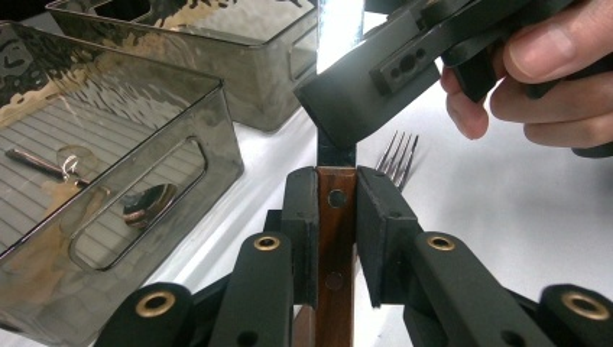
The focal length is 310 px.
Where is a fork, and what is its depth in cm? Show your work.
Position in the image: (392, 165)
Edges: (384, 154), (411, 163)
Apparent size = sqrt((411 - 384)^2 + (163 - 154)^2) = 28 px
Real size ≈ 2.2 cm
Distance = focal length * real size / apparent size = 310 * 2.2 / 28 = 24.4 cm
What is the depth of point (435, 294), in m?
0.06
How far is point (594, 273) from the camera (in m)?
0.17
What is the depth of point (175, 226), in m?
0.19
